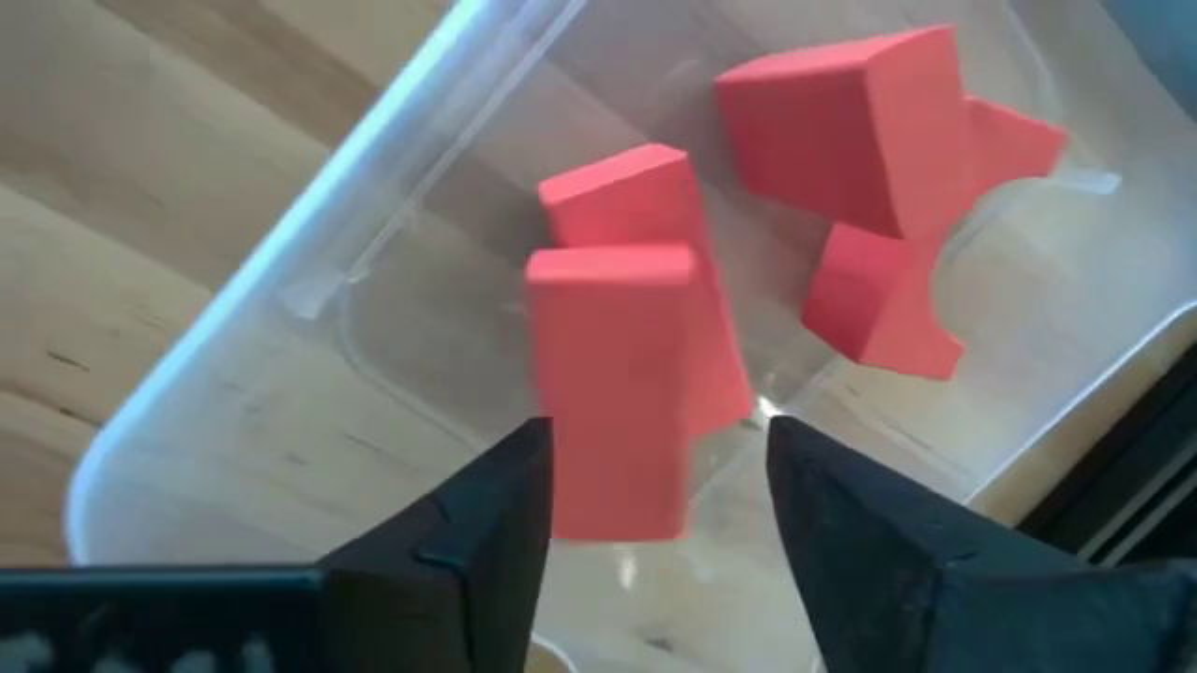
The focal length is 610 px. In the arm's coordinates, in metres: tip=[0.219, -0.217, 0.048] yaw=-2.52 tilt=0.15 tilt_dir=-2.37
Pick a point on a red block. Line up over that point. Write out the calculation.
Red block: at (618, 382)
Going straight down, the gripper lands at: (659, 422)
Gap right in the picture ≈ -0.008 m
Gap up in the picture ≈ 0.008 m
Picture right, in the arm's axes = (cos(yaw), sin(yaw)) = (cos(-2.52), sin(-2.52)) = (-0.813, -0.582)
Picture up, in the arm's axes = (-sin(yaw), cos(yaw)) = (0.582, -0.813)
Move = gap right × picture right + gap up × picture up = -0.008 × (-0.813, -0.582) + 0.008 × (0.582, -0.813) = (0.011, -0.002) m
Goal = tip + move = (0.219, -0.217) + (0.011, -0.002) = (0.230, -0.219) m
Distance to move = √(0.011² + (-0.002)²) = 0.011 m
Lined up before the move (within 0.02 m)? 0.011 < 0.02, so yes
